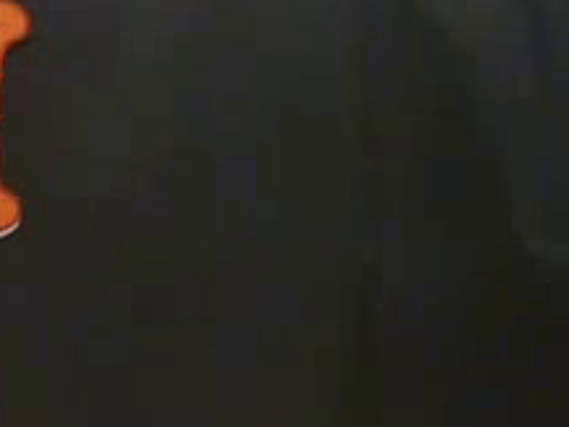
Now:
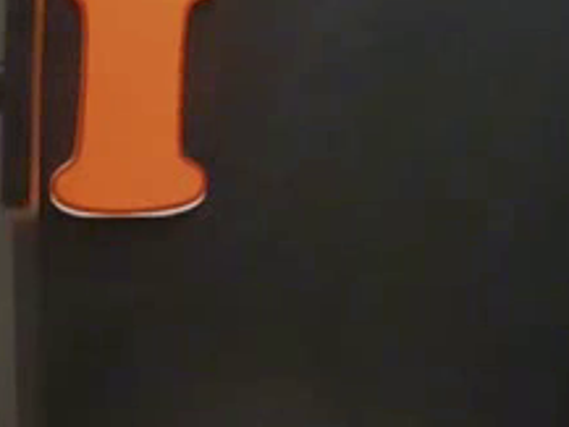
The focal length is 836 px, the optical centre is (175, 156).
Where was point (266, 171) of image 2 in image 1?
[76, 199]
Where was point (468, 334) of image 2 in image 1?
[264, 339]
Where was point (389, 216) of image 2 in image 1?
[186, 235]
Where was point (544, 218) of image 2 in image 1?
[328, 234]
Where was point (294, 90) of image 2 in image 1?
[99, 124]
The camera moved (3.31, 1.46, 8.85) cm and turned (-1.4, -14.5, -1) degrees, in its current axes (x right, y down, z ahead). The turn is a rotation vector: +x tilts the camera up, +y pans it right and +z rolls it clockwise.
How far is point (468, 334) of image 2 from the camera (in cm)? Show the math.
Match in image 1: (264, 339)
Lens distortion: too large to triangulate
Depth by eye ≈ 95.9 cm
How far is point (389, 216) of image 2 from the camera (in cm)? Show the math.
Match in image 1: (186, 235)
Lens distortion: too large to triangulate
Depth by eye ≈ 93.5 cm
